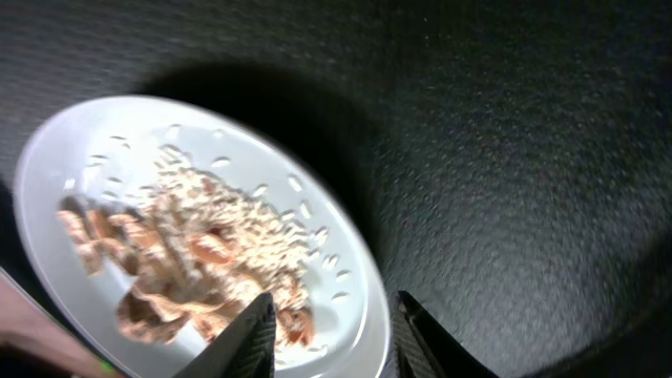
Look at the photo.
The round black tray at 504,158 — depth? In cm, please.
11.5cm or so.
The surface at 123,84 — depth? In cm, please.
14.4cm or so.
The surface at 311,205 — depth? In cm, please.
13.9cm or so.
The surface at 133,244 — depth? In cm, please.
16.5cm or so.
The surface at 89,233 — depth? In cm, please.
17.5cm or so.
